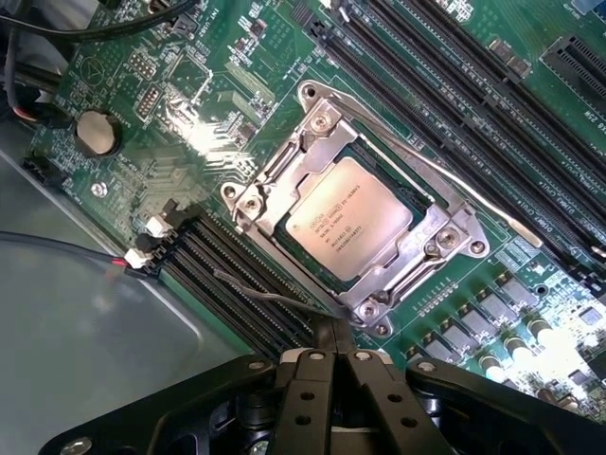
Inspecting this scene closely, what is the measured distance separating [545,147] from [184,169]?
15.3 cm

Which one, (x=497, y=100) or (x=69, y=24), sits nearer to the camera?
(x=497, y=100)

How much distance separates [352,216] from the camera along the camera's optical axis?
0.157 metres

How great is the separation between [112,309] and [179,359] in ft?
0.123

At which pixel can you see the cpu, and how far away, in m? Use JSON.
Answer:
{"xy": [347, 219], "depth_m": 0.158}

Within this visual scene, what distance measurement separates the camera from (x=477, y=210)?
15.2cm

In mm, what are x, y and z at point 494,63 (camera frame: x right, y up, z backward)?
(70, 61, -134)

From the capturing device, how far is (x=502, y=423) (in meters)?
0.078

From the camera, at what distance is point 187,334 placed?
0.185 metres

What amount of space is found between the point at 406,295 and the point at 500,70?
95 mm

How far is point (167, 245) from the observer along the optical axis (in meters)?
0.176

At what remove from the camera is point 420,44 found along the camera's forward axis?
13.9 cm

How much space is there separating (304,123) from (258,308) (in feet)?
0.298

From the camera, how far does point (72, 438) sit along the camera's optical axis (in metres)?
0.068

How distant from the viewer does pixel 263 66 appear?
0.513ft

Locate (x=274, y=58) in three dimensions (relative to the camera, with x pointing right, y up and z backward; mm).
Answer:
(-12, 72, -155)

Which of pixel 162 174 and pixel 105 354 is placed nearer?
pixel 105 354

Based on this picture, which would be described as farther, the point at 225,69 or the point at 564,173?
the point at 225,69
